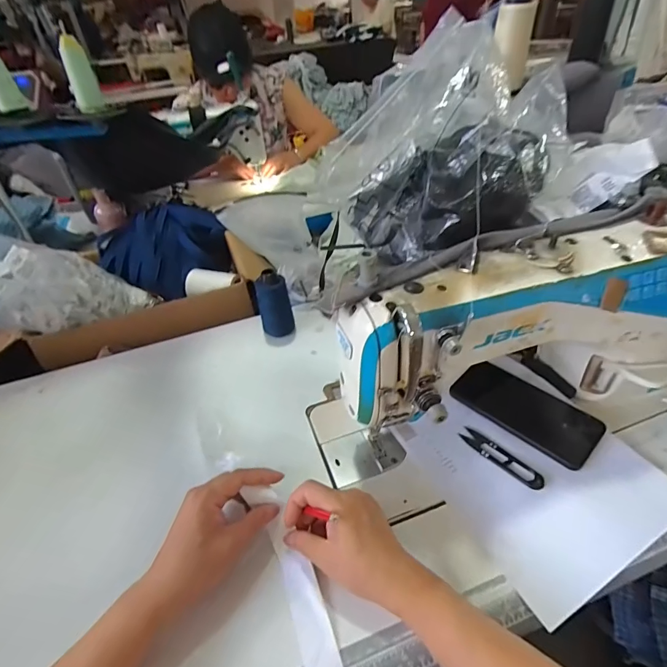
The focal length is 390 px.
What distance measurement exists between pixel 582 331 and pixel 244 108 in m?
1.017

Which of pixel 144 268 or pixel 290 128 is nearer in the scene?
pixel 144 268

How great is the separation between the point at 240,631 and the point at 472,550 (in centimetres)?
23.1

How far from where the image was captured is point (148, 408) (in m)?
0.578

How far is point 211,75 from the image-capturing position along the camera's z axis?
108.7cm

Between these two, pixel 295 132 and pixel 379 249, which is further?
pixel 295 132

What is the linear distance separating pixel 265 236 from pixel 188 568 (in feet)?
2.206

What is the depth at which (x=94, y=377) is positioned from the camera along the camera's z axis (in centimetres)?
59.4

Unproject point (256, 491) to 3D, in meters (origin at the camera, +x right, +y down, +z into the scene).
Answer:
(-0.077, 0.156, 0.390)

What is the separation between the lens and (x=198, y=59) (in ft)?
3.569

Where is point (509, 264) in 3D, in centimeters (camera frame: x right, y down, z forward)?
(15.9, -6.3, 35.6)

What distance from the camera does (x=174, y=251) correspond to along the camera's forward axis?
830mm

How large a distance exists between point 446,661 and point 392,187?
0.417 meters

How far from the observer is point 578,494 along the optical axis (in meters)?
0.404

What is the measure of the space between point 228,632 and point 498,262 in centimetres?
41.8

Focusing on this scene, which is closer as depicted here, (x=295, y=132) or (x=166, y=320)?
(x=166, y=320)

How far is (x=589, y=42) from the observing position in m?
0.544

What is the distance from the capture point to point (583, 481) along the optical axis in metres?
0.413

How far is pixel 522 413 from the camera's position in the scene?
580 mm

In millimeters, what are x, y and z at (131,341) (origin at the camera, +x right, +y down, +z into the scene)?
(-366, 15, 712)

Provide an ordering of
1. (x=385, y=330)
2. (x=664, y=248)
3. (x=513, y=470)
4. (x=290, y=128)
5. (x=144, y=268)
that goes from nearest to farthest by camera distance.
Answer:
1. (x=385, y=330)
2. (x=664, y=248)
3. (x=513, y=470)
4. (x=144, y=268)
5. (x=290, y=128)

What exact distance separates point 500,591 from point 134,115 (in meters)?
0.954

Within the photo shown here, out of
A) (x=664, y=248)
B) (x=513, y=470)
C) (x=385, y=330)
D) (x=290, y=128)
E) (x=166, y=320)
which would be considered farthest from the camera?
(x=290, y=128)
